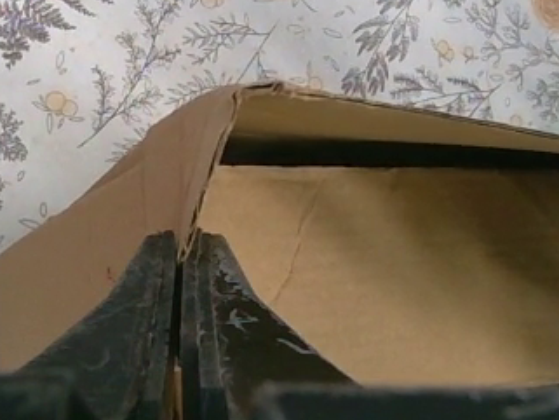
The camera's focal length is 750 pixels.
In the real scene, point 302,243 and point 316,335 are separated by 2.1 cm, point to point.
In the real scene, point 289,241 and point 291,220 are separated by 0.5 cm, point to point.
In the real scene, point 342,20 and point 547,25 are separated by 16.6 cm, point to point.
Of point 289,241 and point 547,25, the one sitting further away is point 547,25.
